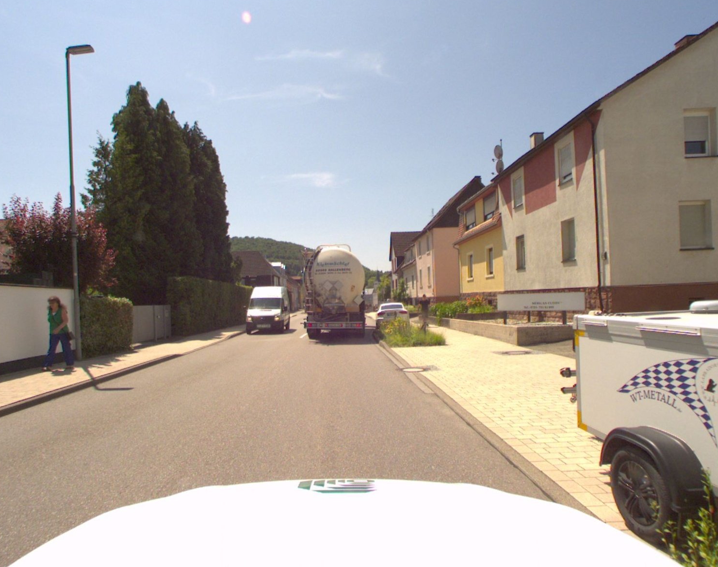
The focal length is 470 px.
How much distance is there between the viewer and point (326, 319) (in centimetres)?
1851

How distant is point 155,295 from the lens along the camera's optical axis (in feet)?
82.3

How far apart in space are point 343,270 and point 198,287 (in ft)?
27.9

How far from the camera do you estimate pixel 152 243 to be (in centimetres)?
2219

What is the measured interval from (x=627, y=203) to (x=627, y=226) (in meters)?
0.70

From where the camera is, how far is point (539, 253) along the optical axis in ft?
64.3

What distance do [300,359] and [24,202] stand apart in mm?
9157

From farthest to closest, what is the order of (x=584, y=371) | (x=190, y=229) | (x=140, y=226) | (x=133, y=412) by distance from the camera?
(x=190, y=229)
(x=140, y=226)
(x=133, y=412)
(x=584, y=371)

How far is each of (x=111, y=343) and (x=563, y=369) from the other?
1358 cm

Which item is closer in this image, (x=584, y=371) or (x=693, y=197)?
(x=584, y=371)

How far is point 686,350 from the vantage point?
2.84m

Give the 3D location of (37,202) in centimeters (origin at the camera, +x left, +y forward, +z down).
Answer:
(848, 1195, -211)

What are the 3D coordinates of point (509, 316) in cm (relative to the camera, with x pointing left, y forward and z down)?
(-714, 2309, 160)

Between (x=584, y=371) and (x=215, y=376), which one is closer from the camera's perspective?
(x=584, y=371)

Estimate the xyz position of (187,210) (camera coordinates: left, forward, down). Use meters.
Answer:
(9.46, 25.33, -3.92)

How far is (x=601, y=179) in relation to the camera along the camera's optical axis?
49.2 ft

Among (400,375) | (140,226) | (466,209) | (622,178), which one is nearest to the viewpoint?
(400,375)

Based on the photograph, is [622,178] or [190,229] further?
[190,229]

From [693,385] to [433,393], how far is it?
5057mm

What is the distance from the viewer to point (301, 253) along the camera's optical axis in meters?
18.4

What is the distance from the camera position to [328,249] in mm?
18532

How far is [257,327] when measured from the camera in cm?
2447

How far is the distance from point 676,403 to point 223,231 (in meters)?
31.8
